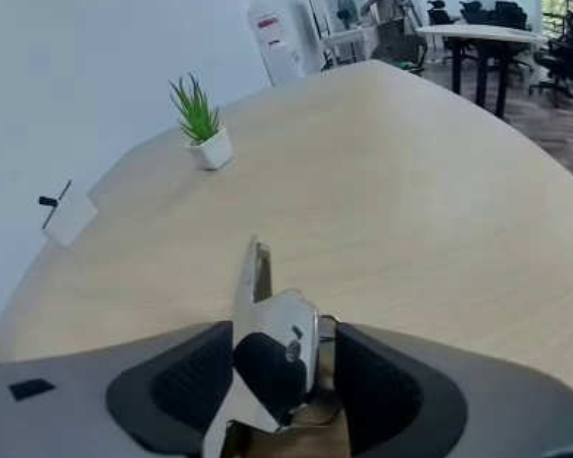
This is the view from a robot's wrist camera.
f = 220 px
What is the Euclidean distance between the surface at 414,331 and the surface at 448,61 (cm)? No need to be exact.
about 489 centimeters

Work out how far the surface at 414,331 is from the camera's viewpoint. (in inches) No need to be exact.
about 4 inches

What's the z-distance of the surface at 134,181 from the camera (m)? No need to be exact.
about 0.44 meters

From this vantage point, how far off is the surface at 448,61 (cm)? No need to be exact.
about 277 centimeters

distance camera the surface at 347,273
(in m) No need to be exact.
about 0.14 meters

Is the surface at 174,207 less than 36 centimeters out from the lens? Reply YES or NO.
YES

